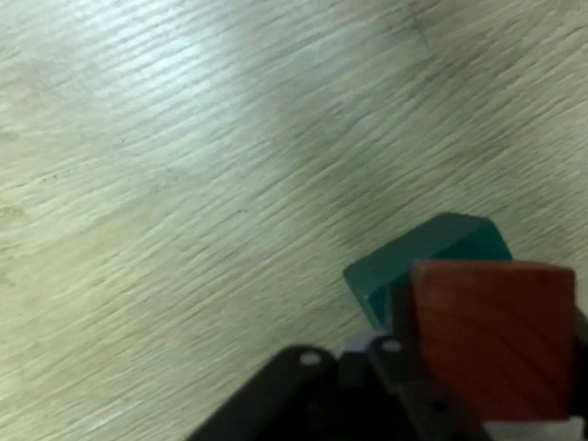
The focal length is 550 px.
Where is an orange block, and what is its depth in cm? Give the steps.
Pixel: (497, 342)
Edges: (494, 262), (494, 420)
Span in the image = 420 − 262 = 158 px
Physical span ≈ 4.0 cm
Distance = focal length × physical span / span in the image = 550 × 4.0 / 158 = 13.9 cm
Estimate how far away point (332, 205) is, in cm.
21.7
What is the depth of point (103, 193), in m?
0.20
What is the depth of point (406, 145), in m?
0.22
